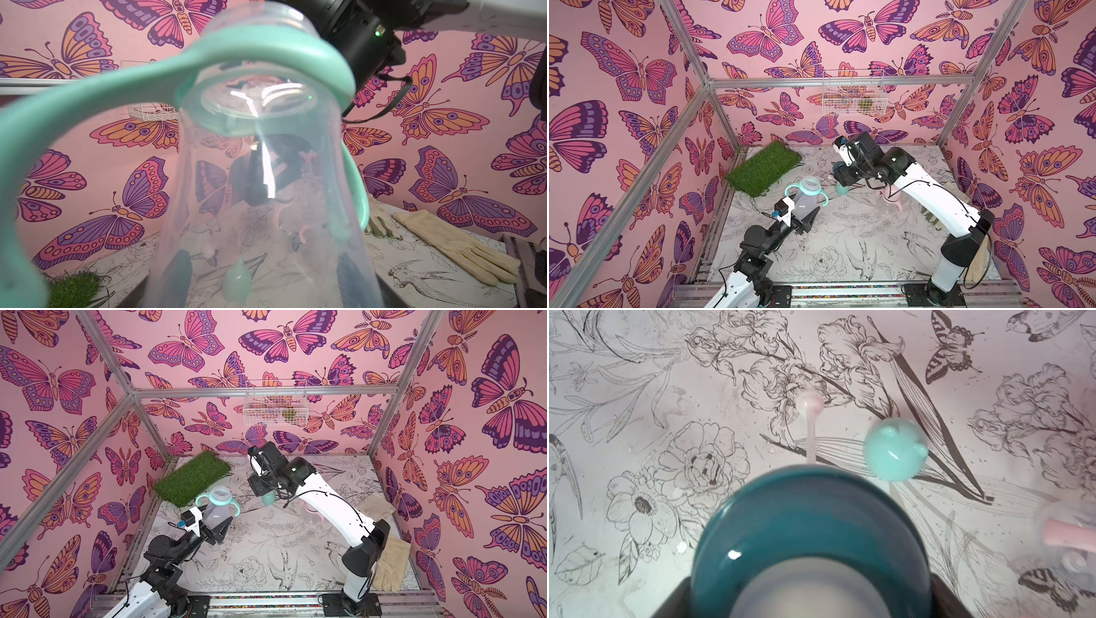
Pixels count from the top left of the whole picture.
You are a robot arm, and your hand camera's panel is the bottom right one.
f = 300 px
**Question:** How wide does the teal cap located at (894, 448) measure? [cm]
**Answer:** about 6.7 cm

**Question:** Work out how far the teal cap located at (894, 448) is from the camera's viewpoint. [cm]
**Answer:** about 31.0 cm

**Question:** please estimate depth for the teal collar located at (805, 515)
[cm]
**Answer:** about 7.5 cm

